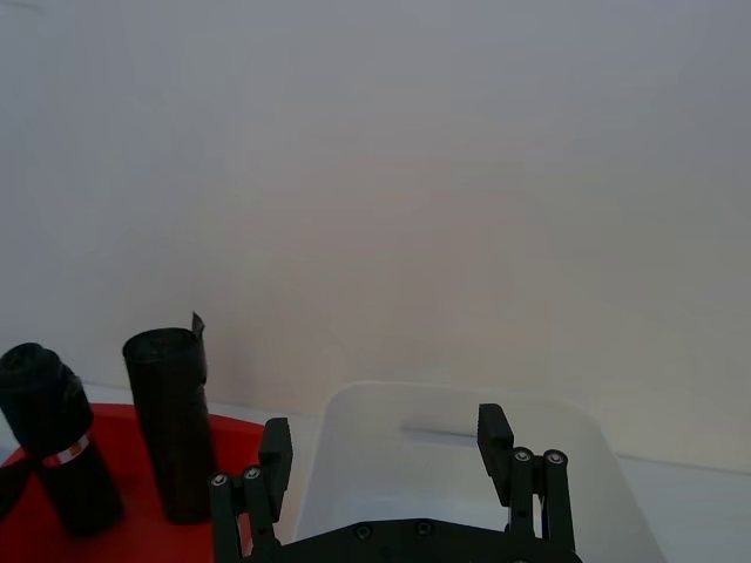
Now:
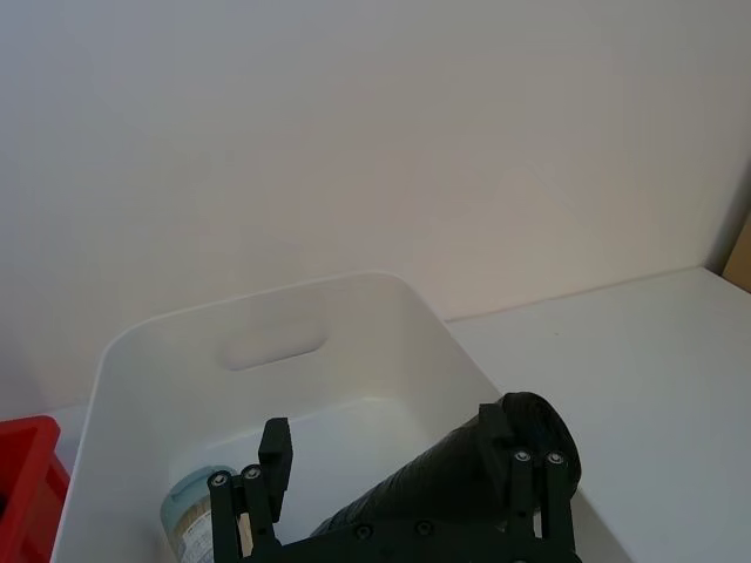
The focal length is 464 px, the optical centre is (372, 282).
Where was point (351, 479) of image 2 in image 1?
out of view
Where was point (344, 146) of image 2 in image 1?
[569, 272]
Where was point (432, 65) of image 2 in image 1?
[685, 222]
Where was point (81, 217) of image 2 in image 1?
[331, 274]
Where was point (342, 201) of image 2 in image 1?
[549, 317]
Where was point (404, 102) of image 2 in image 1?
[643, 248]
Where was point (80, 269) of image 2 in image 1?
[314, 311]
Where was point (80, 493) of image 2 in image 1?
[297, 522]
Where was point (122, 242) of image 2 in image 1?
[353, 300]
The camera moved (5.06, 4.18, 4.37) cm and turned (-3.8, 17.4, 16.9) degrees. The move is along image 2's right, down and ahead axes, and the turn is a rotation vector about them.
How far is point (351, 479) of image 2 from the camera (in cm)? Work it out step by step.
Match in image 1: out of view, so can't triangulate
Depth ≈ 32.3 cm
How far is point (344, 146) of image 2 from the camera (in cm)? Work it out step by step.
Match in image 1: (569, 272)
Lens distortion: small
Corrected for the turn = (569, 272) rotated by (3.8, -17.4, -16.9) degrees = (405, 210)
Parallax in y = 210 − 146 = 64 px
Pixels from centre = 210 − 282 = -72 px
Depth = (focal length × move down − pixels from centre × move ahead) / parallax = (464 × 4.18 − (-72) × 4.37) / 64 = (1939.52 − (-314.64)) / 64 = 2254.16 / 64 = 35.2 cm
